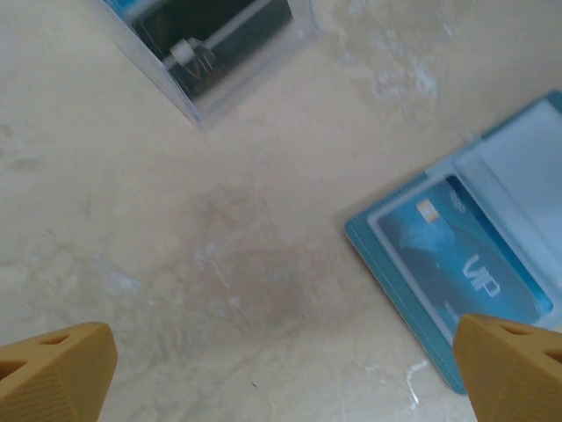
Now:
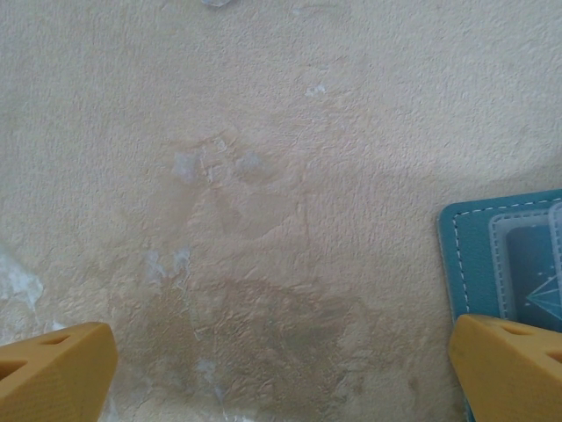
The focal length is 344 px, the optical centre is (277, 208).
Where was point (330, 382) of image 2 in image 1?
[299, 291]
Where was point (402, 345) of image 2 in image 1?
[328, 262]
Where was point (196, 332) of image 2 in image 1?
[226, 284]
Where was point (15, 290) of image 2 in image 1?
[124, 288]
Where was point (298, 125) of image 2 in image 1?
[254, 173]
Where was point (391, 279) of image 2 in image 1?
[315, 232]
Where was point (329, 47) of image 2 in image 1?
[261, 136]
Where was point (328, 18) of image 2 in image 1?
[258, 124]
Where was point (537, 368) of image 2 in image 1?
on the gripper
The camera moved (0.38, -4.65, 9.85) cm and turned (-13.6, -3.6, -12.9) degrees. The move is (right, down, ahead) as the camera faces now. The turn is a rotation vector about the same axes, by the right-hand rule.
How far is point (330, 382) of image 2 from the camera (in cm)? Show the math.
In image 1: (299, 291)
Lens distortion: small
Corrected for the turn = (299, 291) rotated by (13.6, 3.6, 12.9) degrees = (310, 214)
Shift in y = 214 - 382 = -168 px
Pixels from centre = 214 - 208 = 6 px
Depth = (focal length · move down - pixels from centre · move ahead) / shift = (344 · (-4.65) - 6 · 9.85) / (-168) = (-1599.6 - 59.1) / (-168) = -1658.7 / (-168) = 9.9 cm
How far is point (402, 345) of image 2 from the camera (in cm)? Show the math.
In image 1: (328, 262)
Lens distortion: small
Corrected for the turn = (328, 262) rotated by (13.6, 3.6, 12.9) degrees = (345, 193)
Shift in y = 193 - 345 = -152 px
Pixels from centre = 193 - 208 = -15 px
Depth = (focal length · move down - pixels from centre · move ahead) / shift = (344 · (-4.65) - (-15) · 9.85) / (-152) = (-1599.6 - (-147.75)) / (-152) = -1451.85 / (-152) = 9.6 cm
